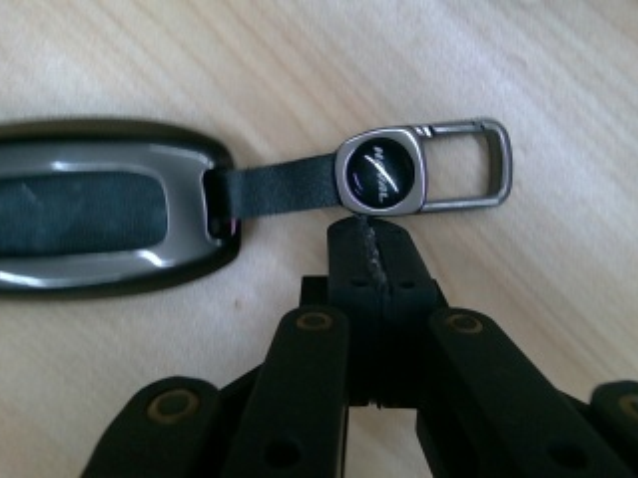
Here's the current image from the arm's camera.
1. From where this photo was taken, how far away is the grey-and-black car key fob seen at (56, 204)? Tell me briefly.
Maybe 9.5 centimetres.
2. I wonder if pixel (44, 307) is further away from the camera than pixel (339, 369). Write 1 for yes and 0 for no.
1
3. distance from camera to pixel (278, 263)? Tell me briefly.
The depth is 11.2 centimetres.
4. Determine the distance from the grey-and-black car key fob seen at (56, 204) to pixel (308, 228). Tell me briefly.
Roughly 5.7 centimetres.
